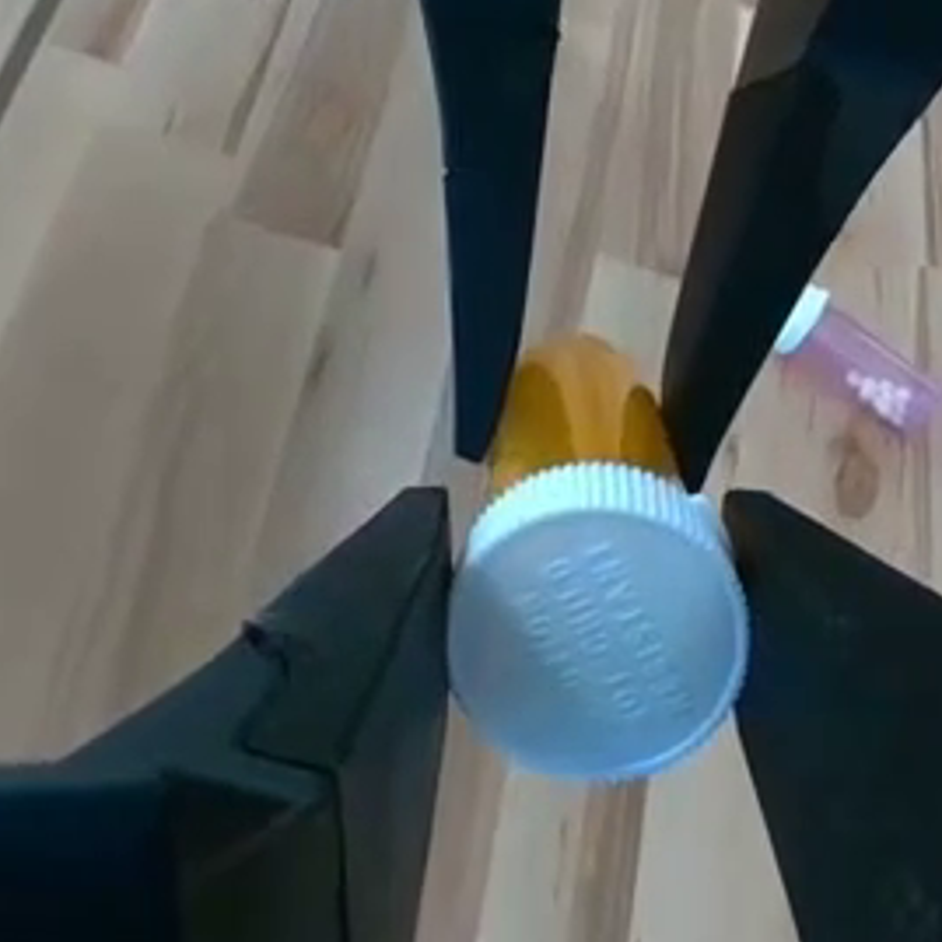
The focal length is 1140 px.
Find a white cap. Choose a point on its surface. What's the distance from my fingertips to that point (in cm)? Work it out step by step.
Where the fingertips would meet: at (606, 547), depth ≈ 11.0 cm
White cap: at (597, 628), depth ≈ 9.0 cm
Ahead = object depth − fingertip depth = 9.0 − 11.0 = -2.0 cm
Right of the fingertips ≈ -0.3 cm
Down from the fingertips ≈ 0.3 cm
Distance = √(ahead² + right² + down²) = √((-2.0)² + (-0.3)² + 0.3²) = 2.0 cm
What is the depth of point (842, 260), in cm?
44.4
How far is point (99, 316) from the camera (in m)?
0.352
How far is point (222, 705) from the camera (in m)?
0.065
